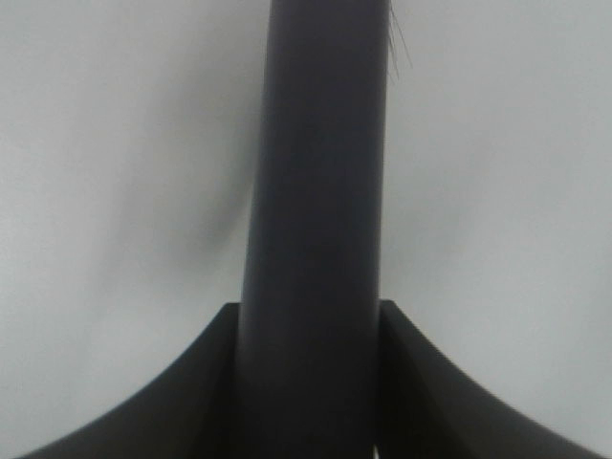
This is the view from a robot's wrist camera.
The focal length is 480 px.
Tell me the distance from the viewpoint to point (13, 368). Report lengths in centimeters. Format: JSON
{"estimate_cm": 20.7}
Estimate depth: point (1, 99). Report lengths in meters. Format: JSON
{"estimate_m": 0.190}
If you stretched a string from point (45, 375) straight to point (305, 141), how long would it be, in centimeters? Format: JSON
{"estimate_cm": 18.4}
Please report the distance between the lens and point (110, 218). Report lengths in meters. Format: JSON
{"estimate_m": 0.210}
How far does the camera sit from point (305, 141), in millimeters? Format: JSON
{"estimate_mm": 96}
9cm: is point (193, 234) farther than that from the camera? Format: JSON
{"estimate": true}
